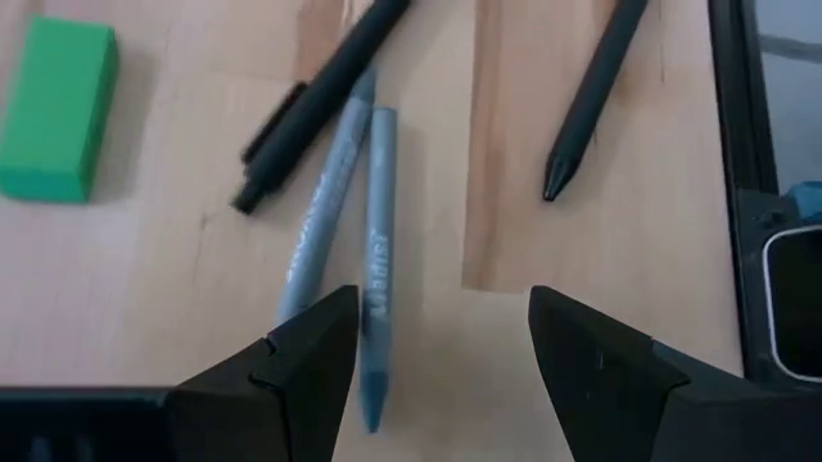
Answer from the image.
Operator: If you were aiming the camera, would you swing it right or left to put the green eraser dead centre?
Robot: Left
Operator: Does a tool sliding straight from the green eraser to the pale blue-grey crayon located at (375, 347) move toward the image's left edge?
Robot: No
